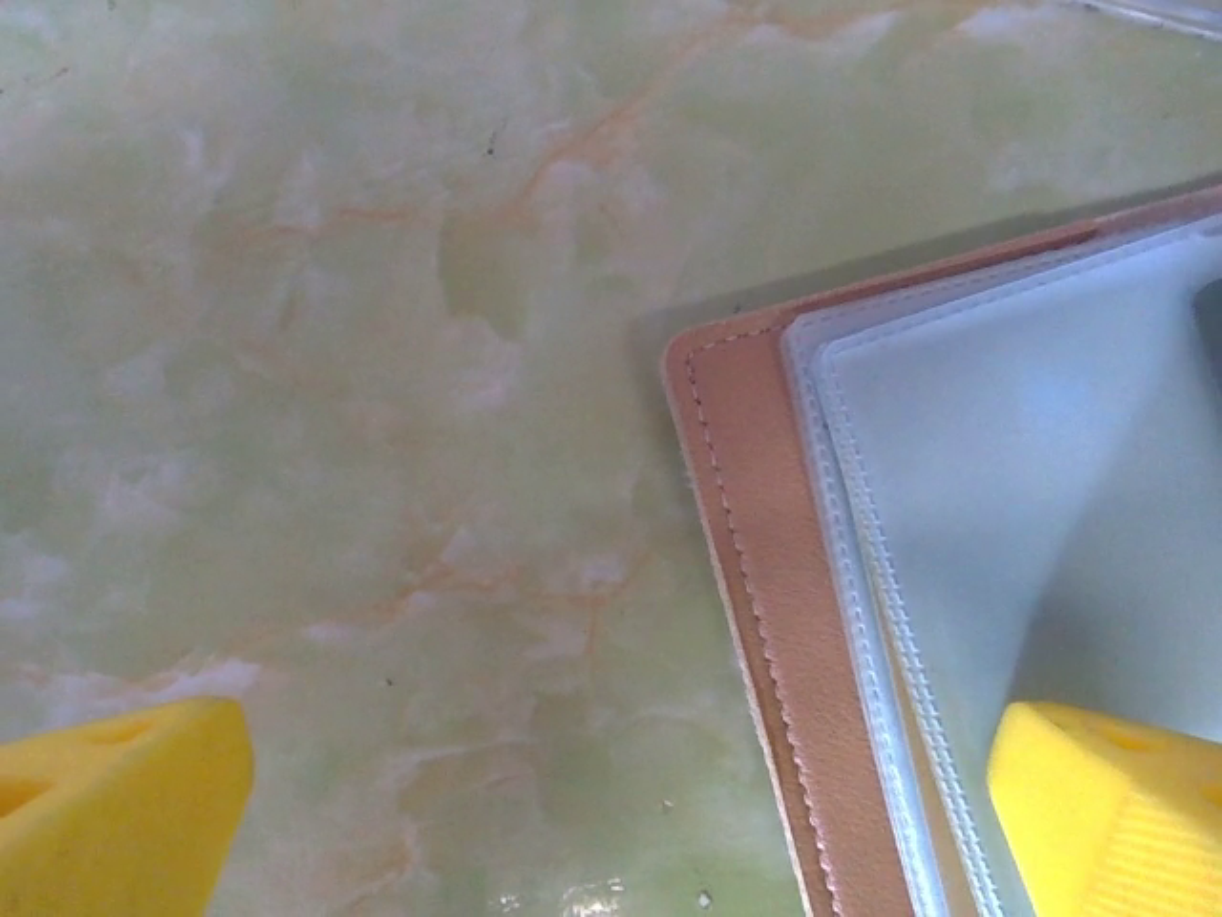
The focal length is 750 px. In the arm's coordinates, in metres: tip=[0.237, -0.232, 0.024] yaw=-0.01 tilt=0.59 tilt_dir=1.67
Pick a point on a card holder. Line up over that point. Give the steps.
Card holder: at (755, 518)
Going straight down, the gripper lands at: (626, 673)
Offset right in the image ~ 0.018 m
Offset up in the image ~ 0.022 m
Image right, in the arm's axes = (cos(yaw), sin(yaw)) = (cos(-0.01), sin(-0.01)) = (1.000, -0.010)
Image up, in the arm's axes = (-sin(yaw), cos(yaw)) = (0.010, 1.000)
Move = offset right * image right + offset up * image up = 0.018 * (1.000, -0.010) + 0.022 * (0.010, 1.000) = (0.018, 0.022) m
New position = tip + move = (0.237, -0.232) + (0.018, 0.022) = (0.255, -0.210) m
Distance to move = sqrt(0.018**2 + 0.022**2) = 0.028 m
Lined up before the move (within 0.02 m)? 0.028 >= 0.02, so no
